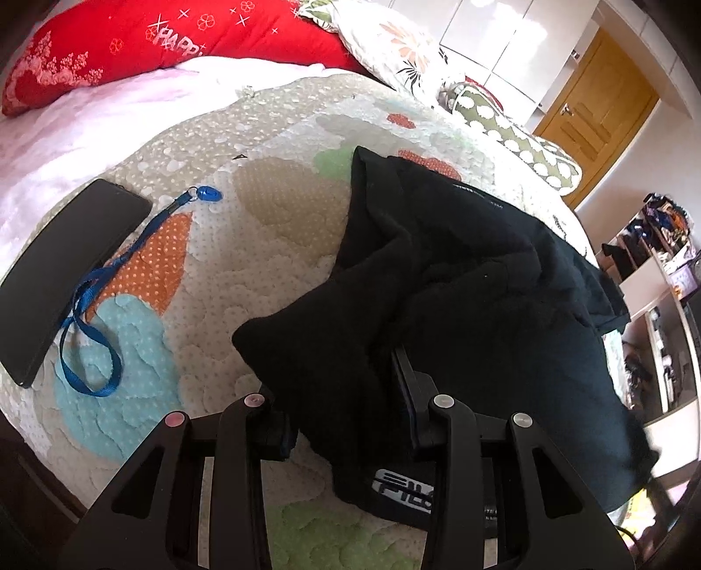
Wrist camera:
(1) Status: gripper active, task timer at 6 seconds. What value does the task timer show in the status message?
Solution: The task timer shows 6 seconds.
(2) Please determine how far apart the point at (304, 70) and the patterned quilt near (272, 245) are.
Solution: 505 mm
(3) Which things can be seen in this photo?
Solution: In view are a bed with a patterned quilt, pillows, a black garment, a dark phone-like object, a strap, white cabinets, a wooden door, cluttered shelves and the gripper's jaws.
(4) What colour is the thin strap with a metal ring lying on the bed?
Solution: The strap is blue.
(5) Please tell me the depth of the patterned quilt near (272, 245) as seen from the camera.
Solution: 168 mm
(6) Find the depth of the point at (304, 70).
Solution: 430 mm
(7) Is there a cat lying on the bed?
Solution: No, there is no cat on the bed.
